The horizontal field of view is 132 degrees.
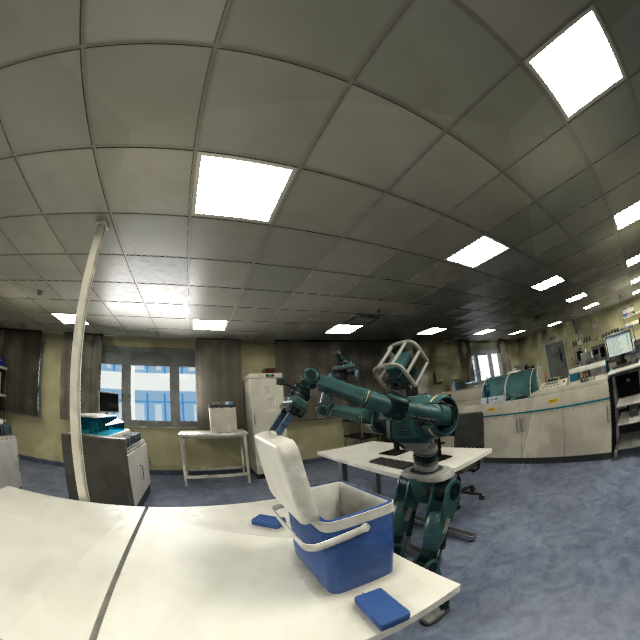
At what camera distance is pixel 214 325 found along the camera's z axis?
171.64 inches

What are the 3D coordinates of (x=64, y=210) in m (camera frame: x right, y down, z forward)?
(-1.853, -0.794, 1.302)

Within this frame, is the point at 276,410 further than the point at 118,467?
Yes

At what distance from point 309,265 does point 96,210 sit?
1.991 metres

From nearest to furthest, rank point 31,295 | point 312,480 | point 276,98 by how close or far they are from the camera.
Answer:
point 276,98 < point 31,295 < point 312,480

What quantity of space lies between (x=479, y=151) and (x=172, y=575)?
259.4 centimetres

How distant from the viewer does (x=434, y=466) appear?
3.682 feet

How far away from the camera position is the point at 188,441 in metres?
4.499

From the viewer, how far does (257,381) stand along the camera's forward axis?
4.708m

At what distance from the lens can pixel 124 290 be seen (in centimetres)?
269.4

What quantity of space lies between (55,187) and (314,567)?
2.440m

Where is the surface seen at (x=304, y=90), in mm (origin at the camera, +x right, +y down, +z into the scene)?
(-71, -1057, 978)

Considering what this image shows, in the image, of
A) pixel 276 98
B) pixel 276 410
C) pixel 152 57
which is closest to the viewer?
pixel 152 57

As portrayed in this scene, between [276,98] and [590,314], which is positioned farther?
[590,314]

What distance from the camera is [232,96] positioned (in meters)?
0.953

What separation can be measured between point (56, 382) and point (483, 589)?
668.6 cm

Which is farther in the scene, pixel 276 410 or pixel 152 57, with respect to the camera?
pixel 276 410

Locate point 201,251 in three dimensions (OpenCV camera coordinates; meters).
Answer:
(-1.034, -0.598, 2.233)

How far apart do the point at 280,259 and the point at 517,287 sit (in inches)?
152.10

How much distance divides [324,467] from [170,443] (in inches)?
117.32

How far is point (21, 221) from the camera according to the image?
1.183m

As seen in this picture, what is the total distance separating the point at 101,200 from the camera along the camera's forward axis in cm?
136.0

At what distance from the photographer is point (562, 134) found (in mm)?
1016
